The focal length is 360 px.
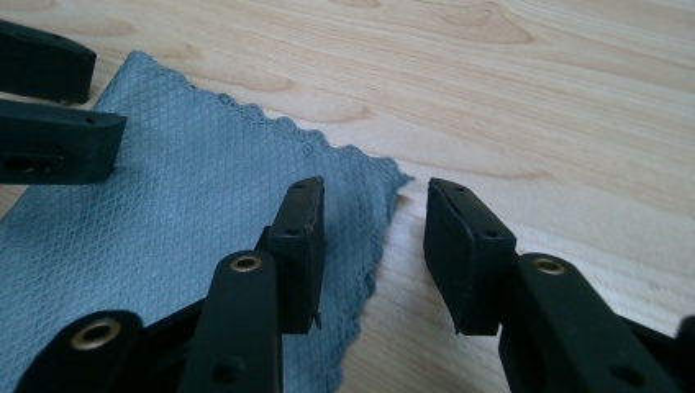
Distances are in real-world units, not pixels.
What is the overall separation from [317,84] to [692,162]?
133 millimetres

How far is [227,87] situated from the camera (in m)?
0.14

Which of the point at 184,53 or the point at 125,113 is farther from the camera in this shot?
the point at 184,53

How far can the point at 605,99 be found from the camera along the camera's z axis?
13.1 cm

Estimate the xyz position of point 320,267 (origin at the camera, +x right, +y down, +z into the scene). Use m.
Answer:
(-0.006, 0.017, 0.083)

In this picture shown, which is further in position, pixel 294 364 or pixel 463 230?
pixel 294 364

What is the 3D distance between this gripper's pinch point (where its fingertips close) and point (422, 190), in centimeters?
1.9

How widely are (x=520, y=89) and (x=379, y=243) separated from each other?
0.271ft

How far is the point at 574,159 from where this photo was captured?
4.76 inches

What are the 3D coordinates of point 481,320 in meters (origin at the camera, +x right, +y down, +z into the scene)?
(0.028, 0.026, 0.074)

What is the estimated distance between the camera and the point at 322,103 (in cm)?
13.7

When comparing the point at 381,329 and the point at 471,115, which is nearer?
the point at 381,329

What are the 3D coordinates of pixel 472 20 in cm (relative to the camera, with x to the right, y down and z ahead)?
(5.4, -7.6, 15.3)

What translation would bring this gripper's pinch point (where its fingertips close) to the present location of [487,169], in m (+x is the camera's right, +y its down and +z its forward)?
(0.039, -0.016, 0.008)

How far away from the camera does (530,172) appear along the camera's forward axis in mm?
119

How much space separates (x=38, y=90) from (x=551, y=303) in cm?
17.4

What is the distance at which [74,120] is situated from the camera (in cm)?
10.3

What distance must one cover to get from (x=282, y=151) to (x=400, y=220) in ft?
0.16

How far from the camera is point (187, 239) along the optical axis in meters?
0.12

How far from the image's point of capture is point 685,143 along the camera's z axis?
121 mm

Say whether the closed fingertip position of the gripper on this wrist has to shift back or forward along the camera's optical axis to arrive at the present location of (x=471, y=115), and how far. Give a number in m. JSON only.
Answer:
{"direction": "forward", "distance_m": 0.018}

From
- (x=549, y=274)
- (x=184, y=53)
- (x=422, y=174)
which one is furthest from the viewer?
(x=184, y=53)

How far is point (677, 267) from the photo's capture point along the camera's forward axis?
0.10 m

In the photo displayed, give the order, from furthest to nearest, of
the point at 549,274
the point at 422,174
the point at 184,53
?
1. the point at 184,53
2. the point at 422,174
3. the point at 549,274

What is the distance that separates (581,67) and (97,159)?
0.18 meters

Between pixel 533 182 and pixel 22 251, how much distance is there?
16.6 cm

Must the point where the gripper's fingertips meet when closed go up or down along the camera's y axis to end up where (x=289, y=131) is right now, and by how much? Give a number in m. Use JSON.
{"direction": "up", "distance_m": 0.030}
